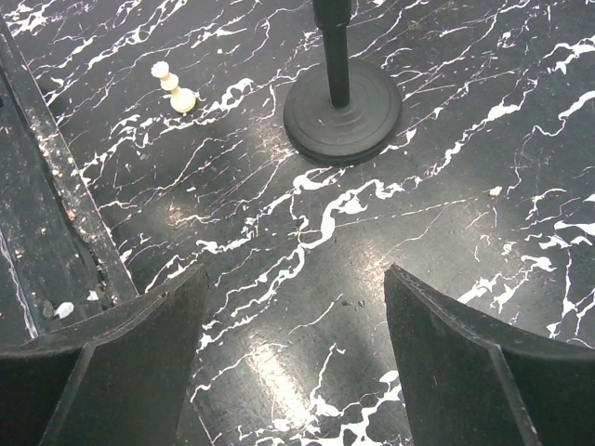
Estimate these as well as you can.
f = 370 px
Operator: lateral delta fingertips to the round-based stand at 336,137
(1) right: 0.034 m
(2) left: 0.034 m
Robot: (1) right: 0.034 m
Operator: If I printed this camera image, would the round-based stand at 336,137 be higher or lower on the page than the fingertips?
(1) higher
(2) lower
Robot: (1) higher
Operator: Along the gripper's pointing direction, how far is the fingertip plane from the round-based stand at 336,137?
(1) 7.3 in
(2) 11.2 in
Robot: (1) 7.3 in
